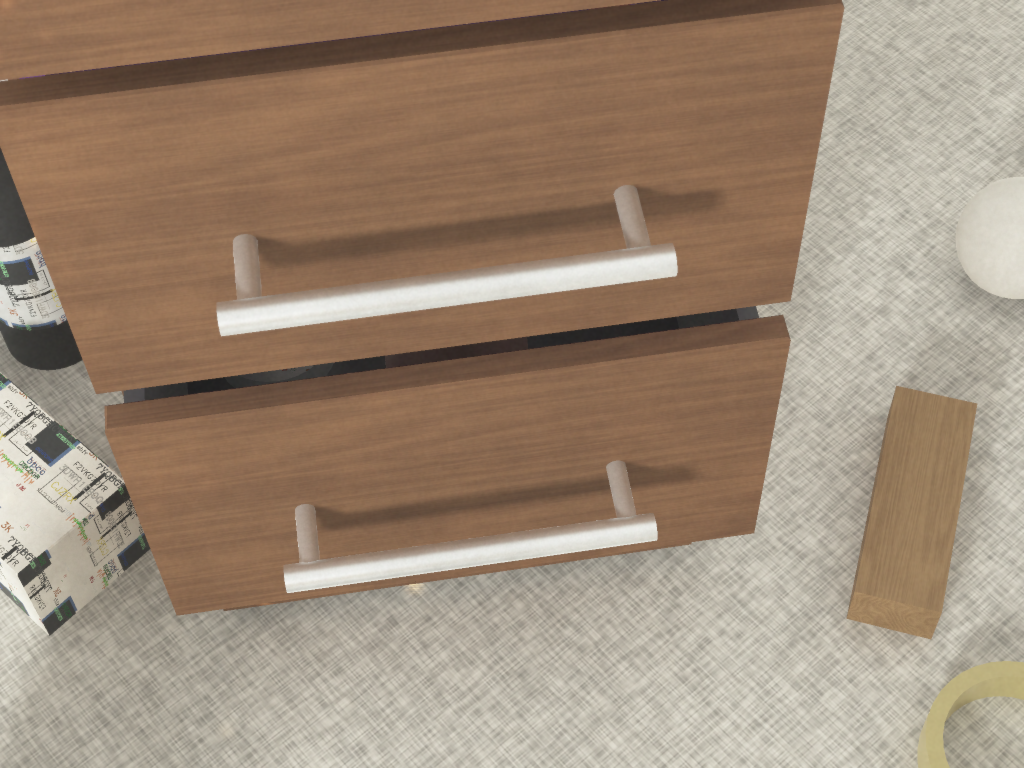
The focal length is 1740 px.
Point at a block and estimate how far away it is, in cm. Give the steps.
Location: (913, 513)
Edge pixels: (870, 503), (956, 521)
Span in the image = √((956 - 870)² + (521 - 503)²) = 88 px
Actual span ≈ 4.5 cm
Depth = focal length × actual span / span in the image = 1740 × 4.5 / 88 = 89.0 cm
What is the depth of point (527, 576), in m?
0.946
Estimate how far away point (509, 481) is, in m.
0.697
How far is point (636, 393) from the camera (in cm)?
65.9
